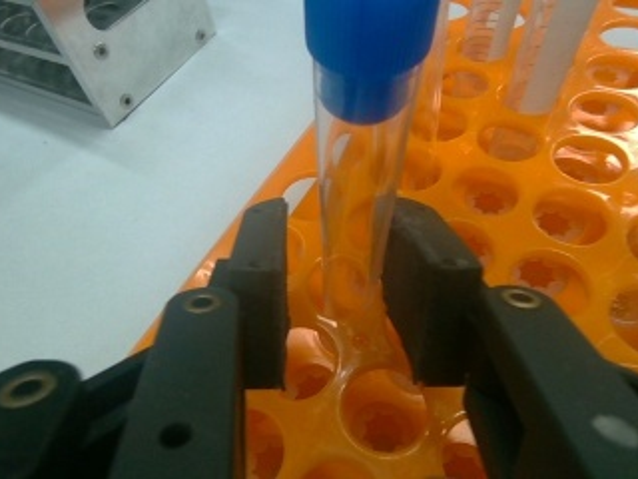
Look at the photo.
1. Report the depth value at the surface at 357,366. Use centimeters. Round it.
Approx. 10 centimeters.
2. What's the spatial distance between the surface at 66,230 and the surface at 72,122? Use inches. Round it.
Approx. 3 inches.
